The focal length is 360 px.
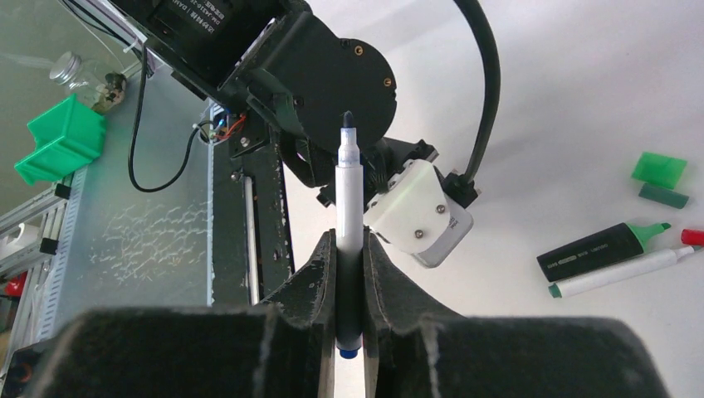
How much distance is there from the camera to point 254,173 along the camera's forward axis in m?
0.517

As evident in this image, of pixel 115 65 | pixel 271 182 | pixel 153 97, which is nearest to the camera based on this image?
pixel 271 182

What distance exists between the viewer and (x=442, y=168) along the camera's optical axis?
393mm

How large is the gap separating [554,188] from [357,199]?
288mm

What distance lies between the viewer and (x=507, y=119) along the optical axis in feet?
1.256

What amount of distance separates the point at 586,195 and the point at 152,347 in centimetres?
36.9

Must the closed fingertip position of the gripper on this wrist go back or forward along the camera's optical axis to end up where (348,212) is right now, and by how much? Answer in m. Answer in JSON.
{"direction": "back", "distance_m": 0.033}

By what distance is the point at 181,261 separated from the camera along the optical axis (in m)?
0.508

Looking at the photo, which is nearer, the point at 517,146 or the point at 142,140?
the point at 517,146

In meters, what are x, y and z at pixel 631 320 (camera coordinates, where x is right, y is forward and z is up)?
(0.214, 0.274, -0.094)

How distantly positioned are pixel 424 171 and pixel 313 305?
0.481 ft

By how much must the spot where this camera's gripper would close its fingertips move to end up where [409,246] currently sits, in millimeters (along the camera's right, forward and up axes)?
(33, 59, -11)

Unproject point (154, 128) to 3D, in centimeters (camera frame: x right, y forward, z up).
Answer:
(-38.8, 68.6, 13.7)

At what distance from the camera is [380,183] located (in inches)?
9.86

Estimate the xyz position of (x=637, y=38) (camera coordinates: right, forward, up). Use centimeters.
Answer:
(28.4, 35.6, 16.2)

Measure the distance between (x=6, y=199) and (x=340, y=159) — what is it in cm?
122.7

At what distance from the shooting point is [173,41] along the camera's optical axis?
19.4cm

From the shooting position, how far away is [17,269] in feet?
2.268

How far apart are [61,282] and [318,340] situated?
2.501 ft

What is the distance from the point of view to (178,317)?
0.035m

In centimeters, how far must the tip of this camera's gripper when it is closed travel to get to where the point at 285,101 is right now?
7.9

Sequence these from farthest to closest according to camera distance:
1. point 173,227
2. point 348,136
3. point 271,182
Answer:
point 173,227 > point 271,182 > point 348,136

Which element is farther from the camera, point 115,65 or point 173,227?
point 115,65

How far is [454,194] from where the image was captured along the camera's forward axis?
212 mm

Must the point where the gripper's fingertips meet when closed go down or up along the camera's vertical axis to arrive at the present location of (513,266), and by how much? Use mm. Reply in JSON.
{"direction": "down", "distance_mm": 45}

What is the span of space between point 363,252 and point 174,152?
0.604 metres
